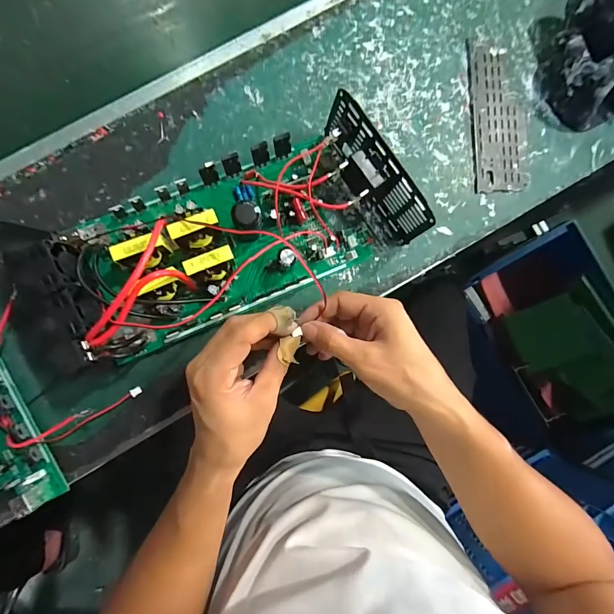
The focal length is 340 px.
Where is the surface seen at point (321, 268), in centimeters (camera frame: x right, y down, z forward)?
(1.4, -3.6, 33.5)

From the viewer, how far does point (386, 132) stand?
351mm

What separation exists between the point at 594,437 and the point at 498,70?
970 mm

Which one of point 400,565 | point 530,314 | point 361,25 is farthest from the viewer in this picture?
point 530,314

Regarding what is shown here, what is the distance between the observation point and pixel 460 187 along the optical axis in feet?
1.167

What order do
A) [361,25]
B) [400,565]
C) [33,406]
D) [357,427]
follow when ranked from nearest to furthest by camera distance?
[400,565], [33,406], [361,25], [357,427]

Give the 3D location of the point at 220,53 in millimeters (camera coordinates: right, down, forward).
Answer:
(-84, -244, 345)

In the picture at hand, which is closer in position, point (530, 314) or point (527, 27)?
point (527, 27)

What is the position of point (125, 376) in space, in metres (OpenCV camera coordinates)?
(-0.172, 0.067, 0.317)

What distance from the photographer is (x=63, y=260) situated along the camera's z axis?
27.8 cm

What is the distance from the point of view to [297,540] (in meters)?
0.311

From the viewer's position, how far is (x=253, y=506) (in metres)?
0.388

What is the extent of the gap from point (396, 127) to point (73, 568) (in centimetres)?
133.3

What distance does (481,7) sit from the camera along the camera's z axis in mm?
370

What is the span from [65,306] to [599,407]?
1.161 meters

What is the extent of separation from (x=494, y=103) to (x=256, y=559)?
20.13 inches

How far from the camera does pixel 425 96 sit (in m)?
0.358

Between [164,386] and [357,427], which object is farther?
[357,427]

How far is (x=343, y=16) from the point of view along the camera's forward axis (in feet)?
1.168

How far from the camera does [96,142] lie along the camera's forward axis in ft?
1.081

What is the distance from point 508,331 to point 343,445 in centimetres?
69.6

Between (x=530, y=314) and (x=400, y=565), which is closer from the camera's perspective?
(x=400, y=565)

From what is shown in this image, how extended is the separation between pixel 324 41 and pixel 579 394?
39.93 inches
